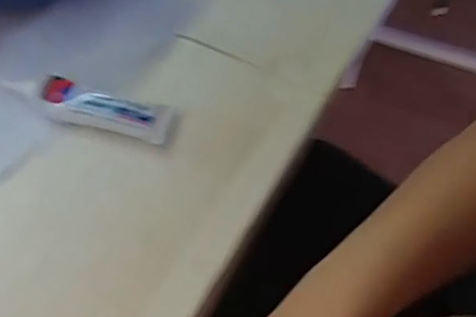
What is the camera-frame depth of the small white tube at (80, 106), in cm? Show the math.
Edges: (4, 83), (175, 130)
True span parallel to the image plane ≈ 13.7 cm
Apparent span = √((175 - 4)² + (130 - 83)²) = 177 px
Focal length ≈ 560 px
Depth = focal length · true span / apparent span = 560 · 13.7 / 177 = 43.3 cm
